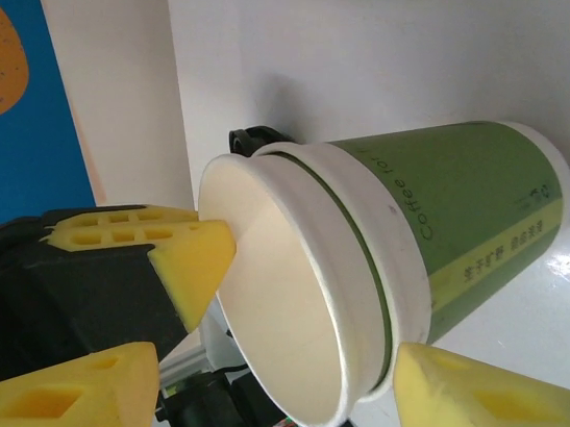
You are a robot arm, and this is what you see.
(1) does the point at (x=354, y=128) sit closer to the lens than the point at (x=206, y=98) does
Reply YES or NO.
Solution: YES
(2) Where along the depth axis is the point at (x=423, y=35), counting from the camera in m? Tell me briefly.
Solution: About 0.208 meters from the camera.
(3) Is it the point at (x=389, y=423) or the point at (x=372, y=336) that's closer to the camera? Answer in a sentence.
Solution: The point at (x=372, y=336) is closer.
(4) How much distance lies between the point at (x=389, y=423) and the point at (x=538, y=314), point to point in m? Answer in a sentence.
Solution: That's roughly 0.188 meters.
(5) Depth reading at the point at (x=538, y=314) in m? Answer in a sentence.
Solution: It's roughly 0.200 meters from the lens.
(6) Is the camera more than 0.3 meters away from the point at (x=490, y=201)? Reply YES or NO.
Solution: NO
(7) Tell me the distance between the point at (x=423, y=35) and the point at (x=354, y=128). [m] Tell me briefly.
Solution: Close to 0.074 meters.
